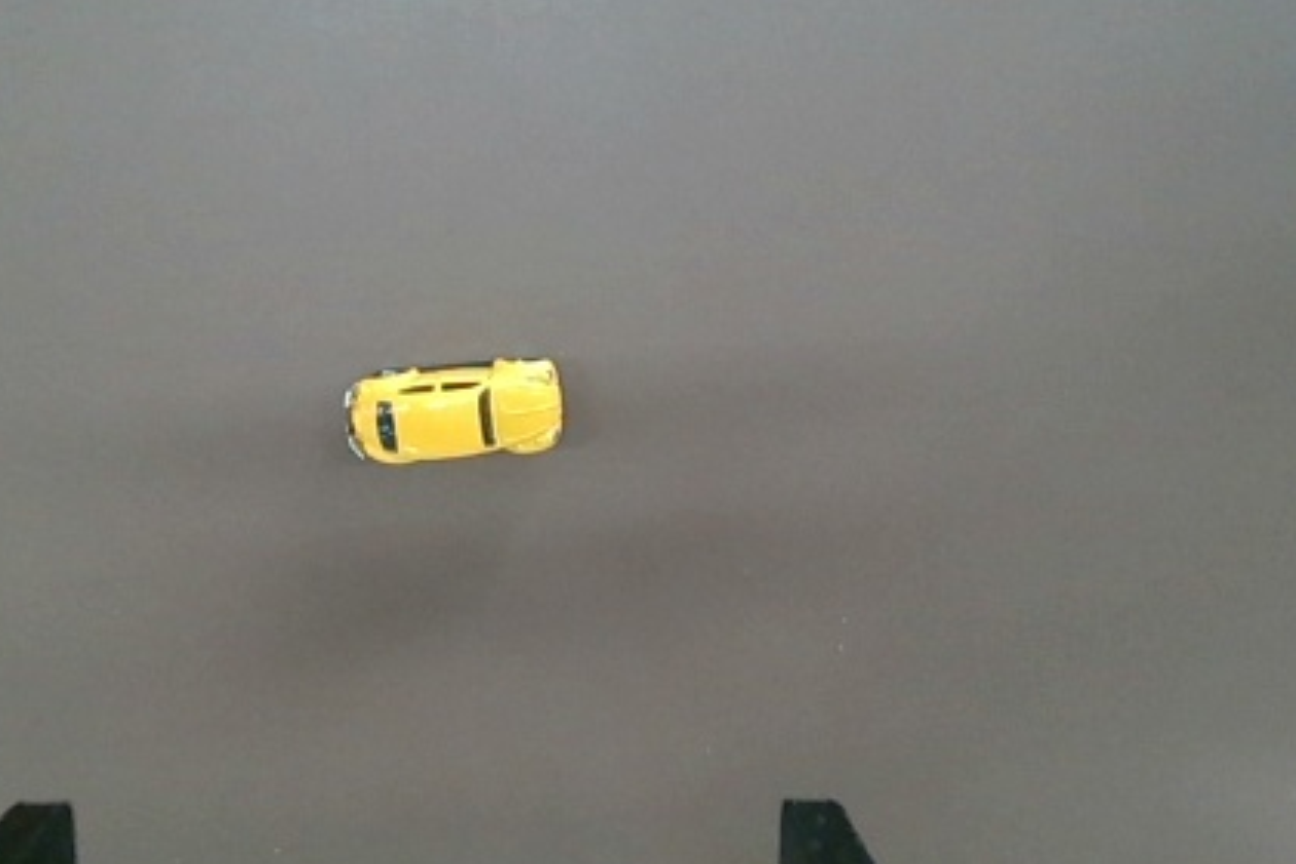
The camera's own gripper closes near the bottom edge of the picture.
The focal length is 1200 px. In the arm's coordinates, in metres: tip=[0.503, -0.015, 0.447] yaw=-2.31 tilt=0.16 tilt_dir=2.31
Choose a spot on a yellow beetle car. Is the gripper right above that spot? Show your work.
Yellow beetle car: at (467, 408)
Where the gripper would land: (498, 277)
Gap right in the picture ≈ -0.016 m
Gap up in the picture ≈ -0.058 m
Picture right, in the arm's axes = (cos(yaw), sin(yaw)) = (cos(-2.31), sin(-2.31)) = (-0.674, -0.739)
Picture up, in the arm's axes = (-sin(yaw), cos(yaw)) = (0.739, -0.674)
Move = gap right × picture right + gap up × picture up = -0.016 × (-0.674, -0.739) + (-0.058) × (0.739, -0.674) = (-0.032, 0.051) m
New position = tip + move = (0.503, -0.015) + (-0.032, 0.051) = (0.471, 0.036) m
Length of the move = √((-0.032)² + 0.051²) = 0.060 m
Lined up (within 0.02 m)? 0.060 ≥ 0.02, so no
